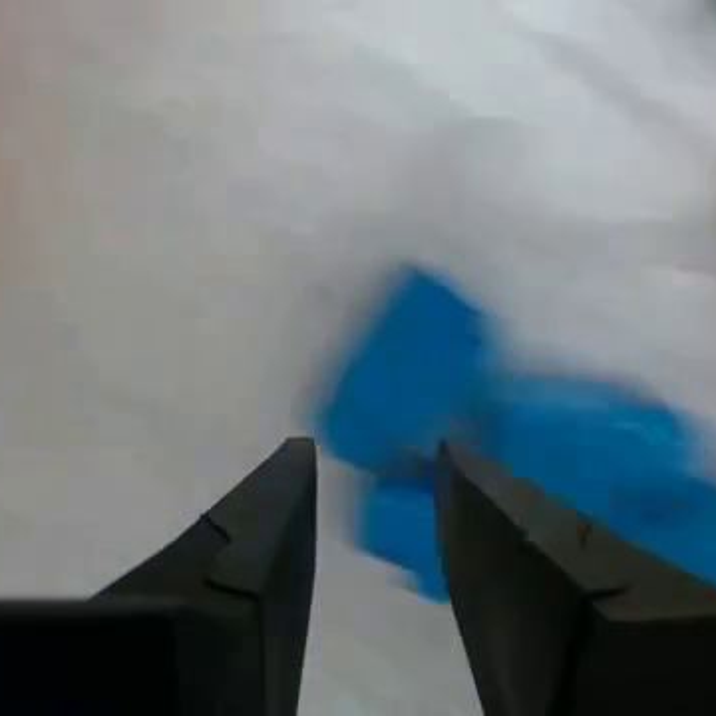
I need the distance between the fingertips and the blue stray @ (522,448). Tell me briefly. Answer: Estimated at 82 mm.
